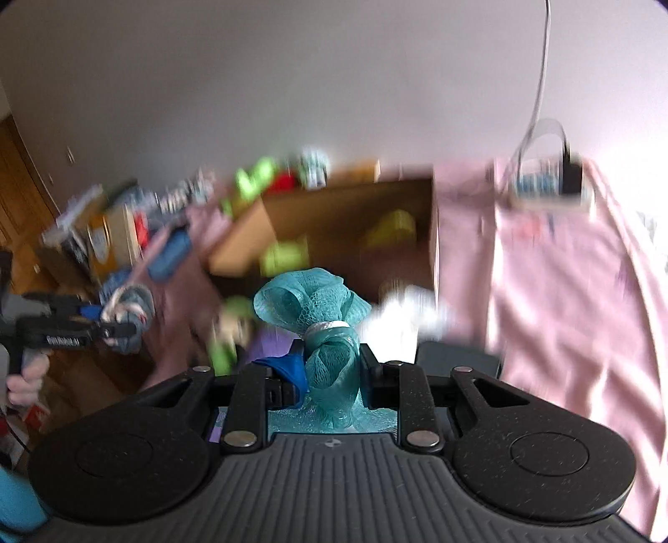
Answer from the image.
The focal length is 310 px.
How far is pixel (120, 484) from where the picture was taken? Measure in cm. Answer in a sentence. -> It's 3.5 centimetres away.
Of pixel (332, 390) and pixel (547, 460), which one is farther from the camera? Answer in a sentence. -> Pixel (332, 390) is further away.
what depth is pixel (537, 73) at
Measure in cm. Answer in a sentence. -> It's 44.6 centimetres away.
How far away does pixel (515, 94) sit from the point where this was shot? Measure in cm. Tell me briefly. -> 50.3 centimetres or so.
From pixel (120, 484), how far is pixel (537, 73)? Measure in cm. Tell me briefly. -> ~76.7 centimetres
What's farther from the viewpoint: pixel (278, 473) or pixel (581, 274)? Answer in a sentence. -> Pixel (581, 274) sits farther back.
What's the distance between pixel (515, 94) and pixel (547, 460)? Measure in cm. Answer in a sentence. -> It comes to 71.2 centimetres.
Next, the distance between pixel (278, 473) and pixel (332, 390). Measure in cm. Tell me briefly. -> roughly 7.7 centimetres
